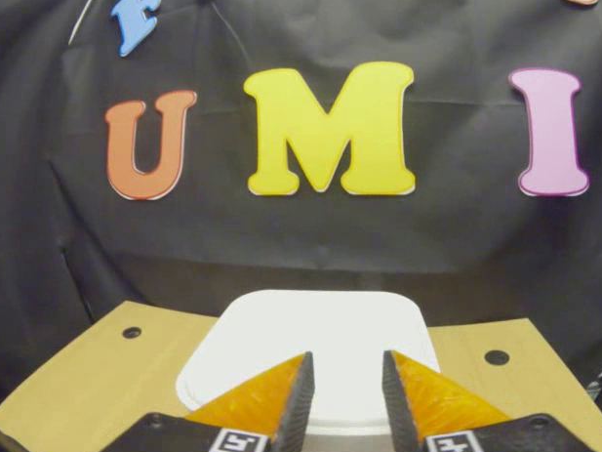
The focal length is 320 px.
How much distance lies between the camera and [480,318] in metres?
0.592

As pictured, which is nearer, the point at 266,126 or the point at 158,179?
the point at 266,126

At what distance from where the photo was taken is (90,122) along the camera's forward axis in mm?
688

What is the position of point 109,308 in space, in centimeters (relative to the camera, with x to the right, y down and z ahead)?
(-61.8, 28.2, 84.7)

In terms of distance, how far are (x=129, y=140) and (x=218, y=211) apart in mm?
330

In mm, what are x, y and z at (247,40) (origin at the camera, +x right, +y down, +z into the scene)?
(-128, -445, 568)

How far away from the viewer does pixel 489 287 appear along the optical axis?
0.567 meters

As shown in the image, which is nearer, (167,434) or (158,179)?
(167,434)

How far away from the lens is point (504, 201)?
50.7 centimetres

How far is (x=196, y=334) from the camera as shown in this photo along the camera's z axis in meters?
0.670

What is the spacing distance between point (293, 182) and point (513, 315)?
0.581 metres

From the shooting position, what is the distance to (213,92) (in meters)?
0.612

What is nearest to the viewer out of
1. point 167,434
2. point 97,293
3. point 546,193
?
point 167,434

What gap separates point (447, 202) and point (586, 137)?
343 mm

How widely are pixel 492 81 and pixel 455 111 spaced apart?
108 millimetres

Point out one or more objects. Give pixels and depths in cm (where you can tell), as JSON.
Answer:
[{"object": "lid", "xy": [349, 321]}, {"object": "white garbage bin", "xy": [309, 346]}, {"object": "wooden desktop", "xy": [97, 376], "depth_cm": 49.2}]

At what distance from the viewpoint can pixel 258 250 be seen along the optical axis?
67.0 centimetres

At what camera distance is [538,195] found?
1.572 ft
